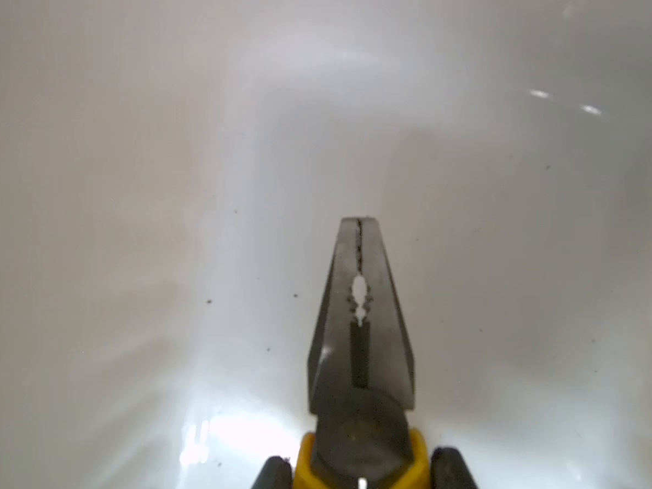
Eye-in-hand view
distance camera pixel column 284, row 214
Answer in millimeters. Number only.
112
Find the depth of pixel column 600, row 281. Answer in millimeters. Number only.
109
What's the z-distance of pixel column 585, row 398 from the camera? Answer in millimeters. Number only.
114
Looking at this photo, what's the depth of pixel column 296, row 138? Answer in millimeters. Number only.
108
From this vantage point, how far off is pixel column 199, row 288? Answer in millimeters. Number only.
116
